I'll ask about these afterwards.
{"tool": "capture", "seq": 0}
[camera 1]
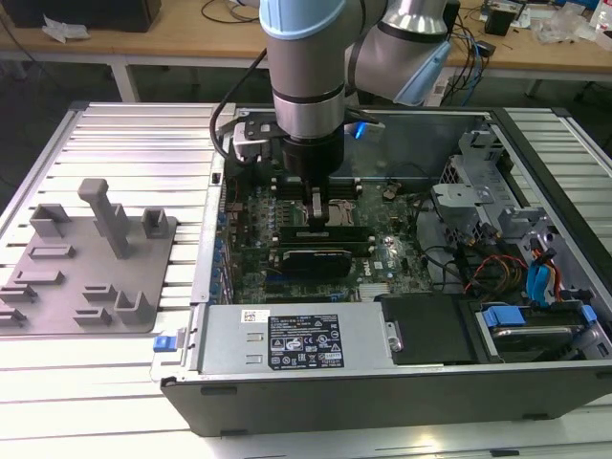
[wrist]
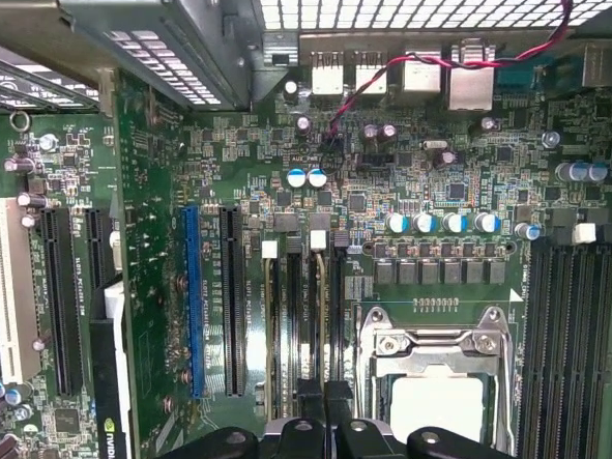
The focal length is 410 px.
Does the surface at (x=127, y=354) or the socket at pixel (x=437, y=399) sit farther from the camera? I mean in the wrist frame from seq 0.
the socket at pixel (x=437, y=399)
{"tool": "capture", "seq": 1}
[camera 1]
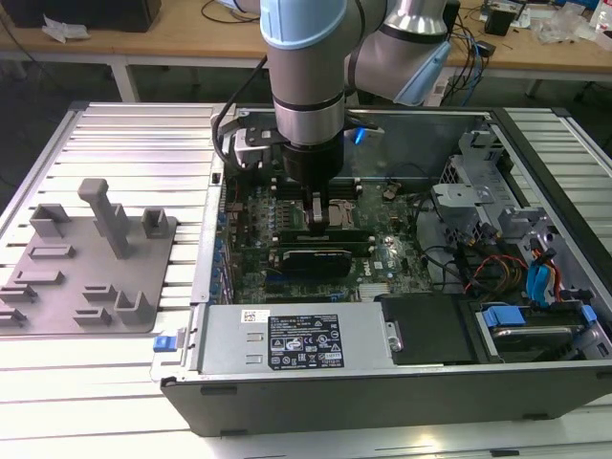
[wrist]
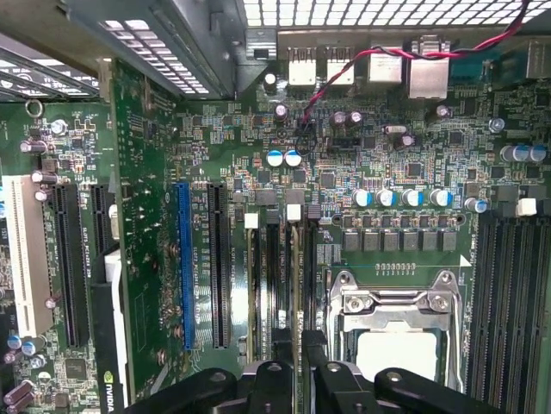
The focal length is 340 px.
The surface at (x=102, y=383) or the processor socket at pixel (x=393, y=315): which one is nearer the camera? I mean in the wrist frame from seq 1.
the surface at (x=102, y=383)
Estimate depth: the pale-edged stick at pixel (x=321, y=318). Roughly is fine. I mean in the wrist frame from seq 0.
192 mm
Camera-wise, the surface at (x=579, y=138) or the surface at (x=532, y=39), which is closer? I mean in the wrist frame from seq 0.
the surface at (x=532, y=39)
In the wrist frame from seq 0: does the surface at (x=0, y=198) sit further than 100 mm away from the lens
yes
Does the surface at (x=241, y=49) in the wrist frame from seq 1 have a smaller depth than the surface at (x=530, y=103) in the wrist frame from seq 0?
yes
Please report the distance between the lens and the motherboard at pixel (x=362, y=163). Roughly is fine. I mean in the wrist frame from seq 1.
180 mm
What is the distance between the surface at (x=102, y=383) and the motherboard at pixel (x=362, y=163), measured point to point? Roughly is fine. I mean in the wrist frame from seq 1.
151 mm
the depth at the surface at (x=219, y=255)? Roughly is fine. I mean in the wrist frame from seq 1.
183 mm
